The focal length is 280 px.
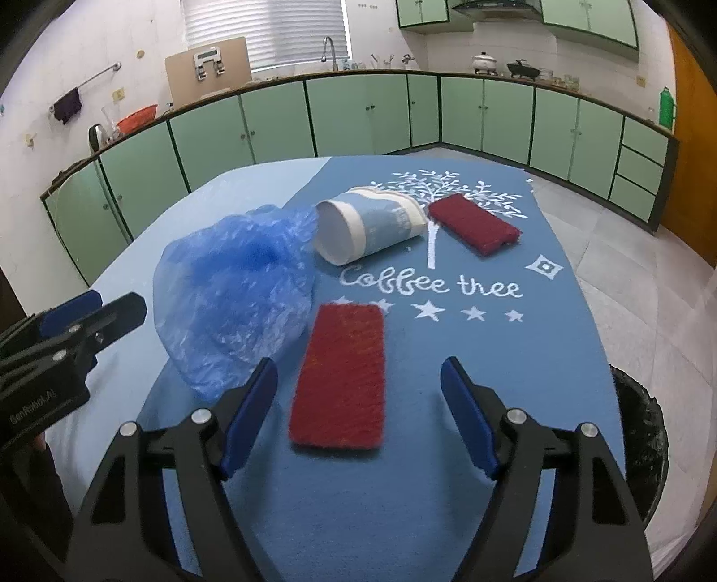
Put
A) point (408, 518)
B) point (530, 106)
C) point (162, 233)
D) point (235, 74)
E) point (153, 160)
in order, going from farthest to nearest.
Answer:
point (530, 106), point (235, 74), point (153, 160), point (162, 233), point (408, 518)

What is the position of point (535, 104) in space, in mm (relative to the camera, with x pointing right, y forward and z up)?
(1305, 1368, 1414)

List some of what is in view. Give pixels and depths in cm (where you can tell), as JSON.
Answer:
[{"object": "paper cup", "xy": [372, 224], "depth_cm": 19.2}, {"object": "blue cloth", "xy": [515, 380], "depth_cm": 12.4}, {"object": "dark bin", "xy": [645, 442]}]

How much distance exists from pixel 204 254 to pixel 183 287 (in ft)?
0.064

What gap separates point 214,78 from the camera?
1137mm

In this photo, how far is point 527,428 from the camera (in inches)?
2.41

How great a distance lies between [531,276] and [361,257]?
0.133 meters

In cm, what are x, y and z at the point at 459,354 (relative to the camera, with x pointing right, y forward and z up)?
(5.4, 14.2, -3.4)

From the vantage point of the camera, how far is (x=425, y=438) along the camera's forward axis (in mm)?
110

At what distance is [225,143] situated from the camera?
4.234 ft

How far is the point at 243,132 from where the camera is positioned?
131.6 centimetres

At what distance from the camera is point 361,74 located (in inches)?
58.83

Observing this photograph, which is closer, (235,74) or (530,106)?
(235,74)

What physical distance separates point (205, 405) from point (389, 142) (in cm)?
227.1

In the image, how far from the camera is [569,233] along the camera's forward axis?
1.104 metres

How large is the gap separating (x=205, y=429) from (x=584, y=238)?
1622 millimetres

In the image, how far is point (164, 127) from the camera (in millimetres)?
988

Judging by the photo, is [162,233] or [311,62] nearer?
[162,233]
